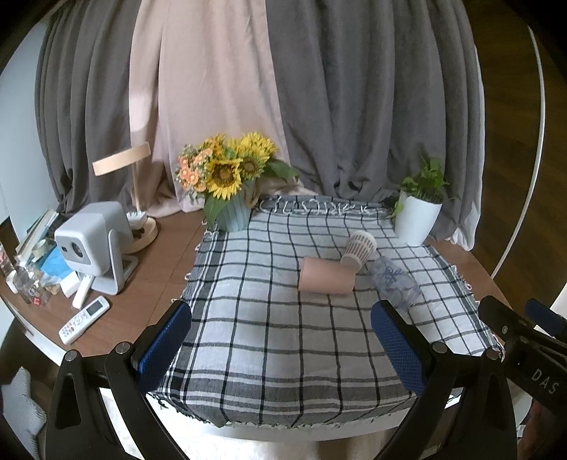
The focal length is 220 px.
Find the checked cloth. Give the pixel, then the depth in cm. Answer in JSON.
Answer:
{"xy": [269, 329], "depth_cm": 36.9}

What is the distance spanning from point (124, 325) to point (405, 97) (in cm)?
97.2

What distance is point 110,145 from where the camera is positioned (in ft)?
1.89

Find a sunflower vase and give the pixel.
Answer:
(232, 209)

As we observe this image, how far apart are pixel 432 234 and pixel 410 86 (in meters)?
0.51

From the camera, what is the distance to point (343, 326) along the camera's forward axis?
14.73 inches

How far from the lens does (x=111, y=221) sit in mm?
373

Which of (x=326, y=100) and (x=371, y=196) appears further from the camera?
(x=371, y=196)

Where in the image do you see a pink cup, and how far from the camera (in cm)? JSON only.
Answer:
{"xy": [325, 276], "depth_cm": 41.1}

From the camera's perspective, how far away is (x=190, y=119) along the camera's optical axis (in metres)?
0.54

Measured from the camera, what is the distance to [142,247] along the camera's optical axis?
1.806ft

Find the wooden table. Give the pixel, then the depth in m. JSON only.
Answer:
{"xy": [155, 265], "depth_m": 0.503}

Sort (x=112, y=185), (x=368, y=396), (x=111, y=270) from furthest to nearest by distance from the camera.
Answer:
1. (x=112, y=185)
2. (x=111, y=270)
3. (x=368, y=396)

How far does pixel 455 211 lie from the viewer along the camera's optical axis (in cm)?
54.7

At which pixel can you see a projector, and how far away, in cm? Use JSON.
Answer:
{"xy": [94, 243], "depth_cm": 32.3}

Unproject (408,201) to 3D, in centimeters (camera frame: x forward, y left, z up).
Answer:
(54.0, -36.4, 11.0)

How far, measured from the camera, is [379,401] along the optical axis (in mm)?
245

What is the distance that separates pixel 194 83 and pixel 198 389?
0.73 meters

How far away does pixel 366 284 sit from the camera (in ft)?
1.52

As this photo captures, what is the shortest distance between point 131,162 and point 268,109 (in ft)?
1.36

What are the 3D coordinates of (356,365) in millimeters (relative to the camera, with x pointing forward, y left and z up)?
(303, -126, -209)

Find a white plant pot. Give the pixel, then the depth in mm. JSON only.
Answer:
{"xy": [416, 218], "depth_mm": 543}
